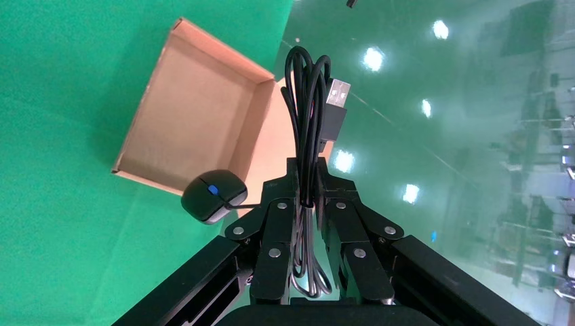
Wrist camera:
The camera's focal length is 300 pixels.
Input: From this vantage point, how far off is the box at (190, 122)?
Output: 18.2 inches
Input: Tell me the distance between the camera and the surface at (234, 75).
Output: 19.8 inches
Input: What's the distance to the surface at (445, 79) from the camera position?
Output: 76.0 inches
Input: How much extra distance from the camera does the surface at (215, 89) have compared with the surface at (268, 232)?
Output: 15.2 inches
Input: Please report the distance between the lens and the surface at (416, 93).
Output: 69.0 inches
Input: Say how far the box at (190, 122) is from the surface at (93, 161).
Output: 5.6 inches
Input: How far off is the surface at (416, 93) from the surface at (234, 75)?
Output: 60.5 inches
